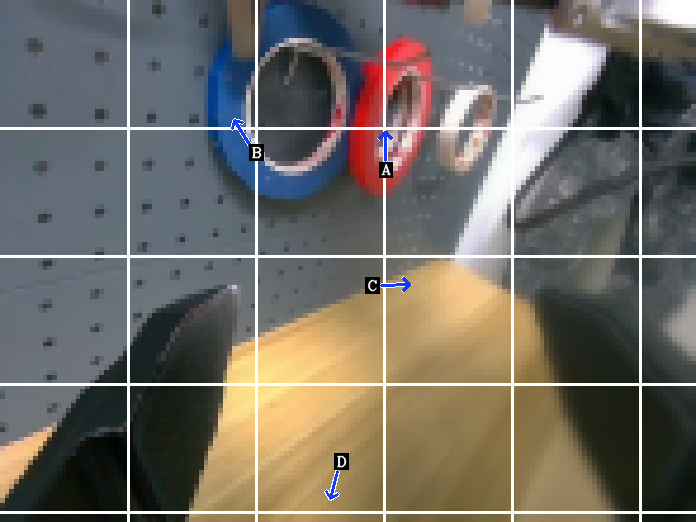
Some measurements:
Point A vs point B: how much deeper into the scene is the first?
Around 13.5 centimeters deeper.
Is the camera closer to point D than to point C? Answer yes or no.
Yes.
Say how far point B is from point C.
About 35.6 centimeters.
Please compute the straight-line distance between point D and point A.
roughly 28.5 centimeters
